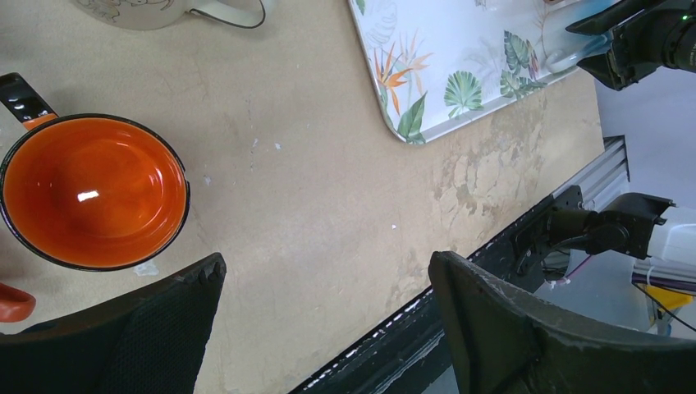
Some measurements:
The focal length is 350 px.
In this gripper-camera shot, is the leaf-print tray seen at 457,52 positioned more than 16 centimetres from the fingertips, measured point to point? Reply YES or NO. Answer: YES
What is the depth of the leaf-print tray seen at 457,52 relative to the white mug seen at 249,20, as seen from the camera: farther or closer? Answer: farther
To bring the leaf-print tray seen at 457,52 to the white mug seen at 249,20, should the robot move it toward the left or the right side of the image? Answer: left
